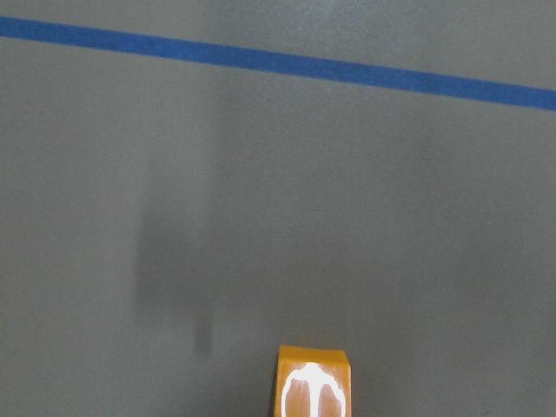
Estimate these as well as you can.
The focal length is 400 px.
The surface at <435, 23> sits 195 mm from the camera.
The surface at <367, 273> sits 193 mm from the camera.
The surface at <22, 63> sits 199 mm from the camera.
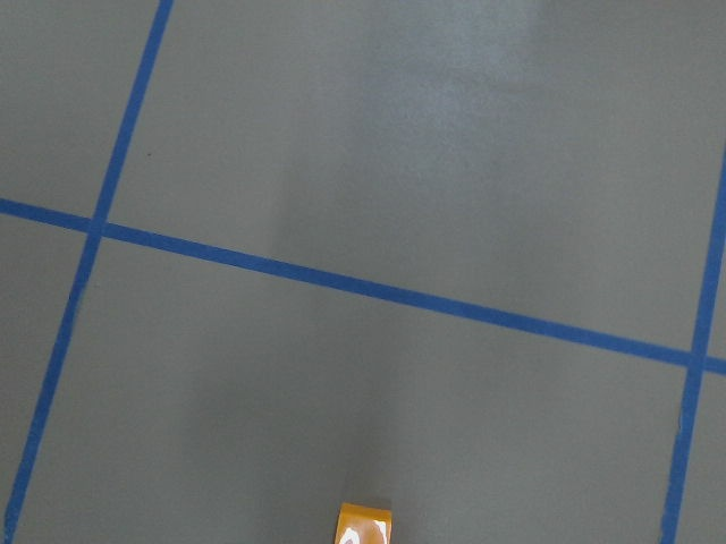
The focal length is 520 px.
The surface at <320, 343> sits 340 mm from the camera.
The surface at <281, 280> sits 346 mm from the camera.
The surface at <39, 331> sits 348 mm from the camera.
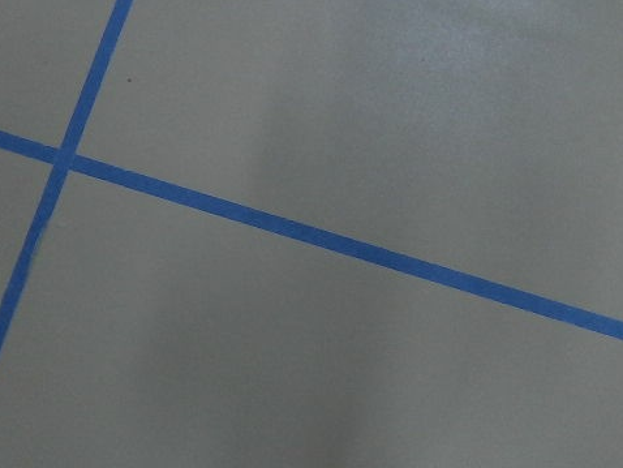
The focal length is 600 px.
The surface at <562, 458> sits 329 mm from the camera.
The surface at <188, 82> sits 363 mm from the camera.
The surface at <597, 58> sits 344 mm from the camera.
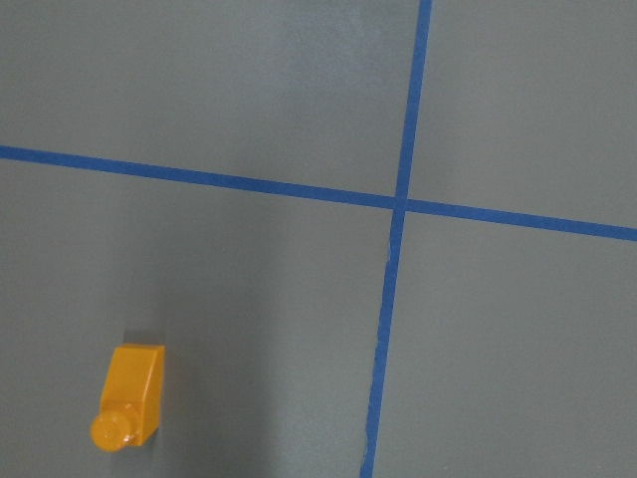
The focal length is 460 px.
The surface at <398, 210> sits 363 mm from the camera.
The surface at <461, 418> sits 358 mm from the camera.
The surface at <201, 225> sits 360 mm from the camera.
